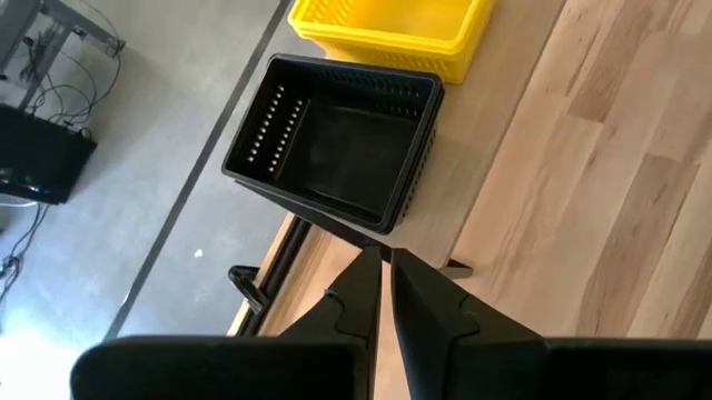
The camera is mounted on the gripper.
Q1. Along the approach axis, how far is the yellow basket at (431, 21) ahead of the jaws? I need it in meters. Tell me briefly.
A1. Around 0.273m to go.

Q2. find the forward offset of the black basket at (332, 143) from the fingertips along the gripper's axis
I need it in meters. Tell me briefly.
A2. Looks like 0.249m.

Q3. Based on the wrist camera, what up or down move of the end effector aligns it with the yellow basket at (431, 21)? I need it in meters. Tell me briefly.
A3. 0.101m up relative to the gripper axis.

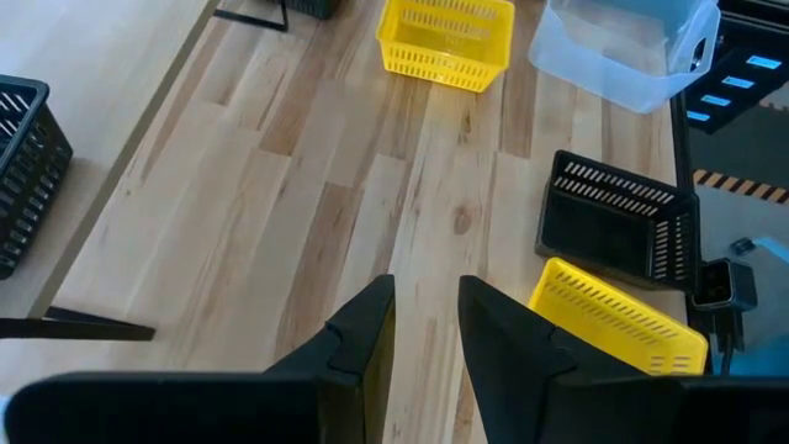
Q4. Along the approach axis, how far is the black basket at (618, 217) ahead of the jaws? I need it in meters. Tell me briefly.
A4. Around 0.334m to go.

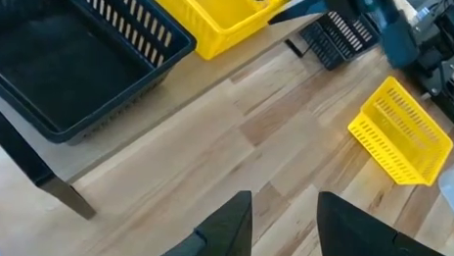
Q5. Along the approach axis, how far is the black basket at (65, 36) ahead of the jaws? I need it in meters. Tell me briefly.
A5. Around 0.164m to go.

